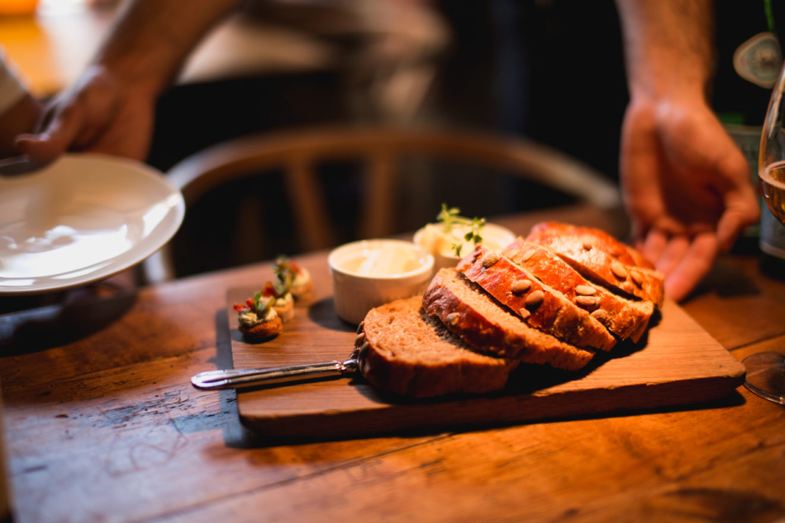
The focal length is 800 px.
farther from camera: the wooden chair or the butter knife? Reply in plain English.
Looks like the wooden chair.

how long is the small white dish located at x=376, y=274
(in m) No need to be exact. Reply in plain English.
It's 0.07 m long.

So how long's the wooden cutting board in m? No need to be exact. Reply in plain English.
Roughly 0.31 m.

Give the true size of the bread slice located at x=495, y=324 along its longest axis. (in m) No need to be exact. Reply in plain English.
I'd say 0.11 m.

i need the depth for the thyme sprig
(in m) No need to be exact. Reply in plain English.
Approximately 0.61 m.

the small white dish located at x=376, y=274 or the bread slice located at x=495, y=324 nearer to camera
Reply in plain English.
That's the bread slice.

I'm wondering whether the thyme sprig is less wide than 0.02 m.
no

